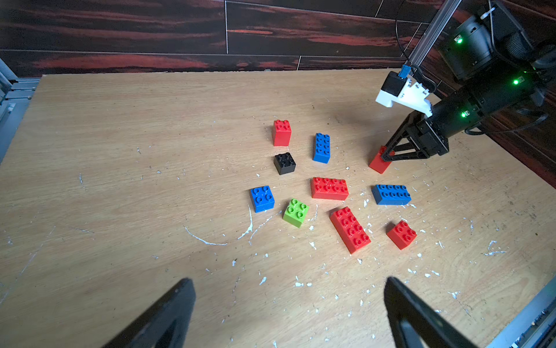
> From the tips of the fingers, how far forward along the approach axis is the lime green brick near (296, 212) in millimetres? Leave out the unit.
188
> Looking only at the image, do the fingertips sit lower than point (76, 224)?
yes
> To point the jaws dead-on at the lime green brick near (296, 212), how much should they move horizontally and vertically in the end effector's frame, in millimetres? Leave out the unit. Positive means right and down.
20, 101
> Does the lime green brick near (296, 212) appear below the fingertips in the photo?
no
